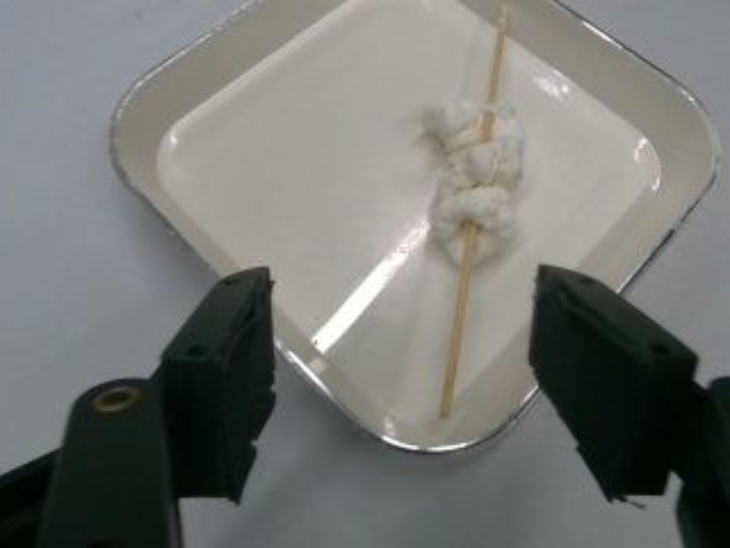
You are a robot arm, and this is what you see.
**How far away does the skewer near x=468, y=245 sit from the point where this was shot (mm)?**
I'd say 155 mm.

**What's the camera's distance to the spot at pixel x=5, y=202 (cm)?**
The camera is 15.8 cm from the spot at pixel x=5, y=202.

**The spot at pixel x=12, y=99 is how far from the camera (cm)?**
Depth: 17.3 cm.

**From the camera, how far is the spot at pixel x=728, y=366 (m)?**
About 0.150 m from the camera.

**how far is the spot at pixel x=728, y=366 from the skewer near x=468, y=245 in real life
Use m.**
I'd say 0.085 m.

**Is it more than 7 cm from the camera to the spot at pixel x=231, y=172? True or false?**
True

